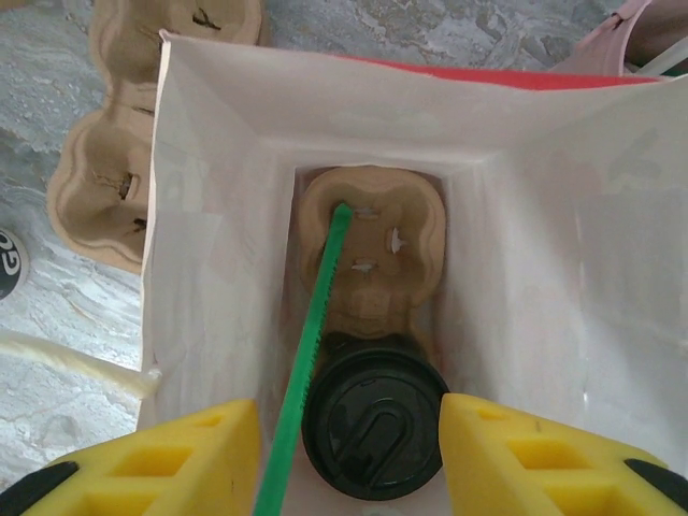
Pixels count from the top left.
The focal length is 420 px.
the brown pulp carrier near (376, 247) → pixel (38, 187) length = 28 centimeters
deeper object, the takeout coffee near (375, 431) vs the brown pulp carrier near (376, 247) = the brown pulp carrier
real distance the takeout coffee near (375, 431) to pixel (546, 59) = 31 centimeters
more remote of pixel (38, 187) and pixel (63, 487) = pixel (38, 187)
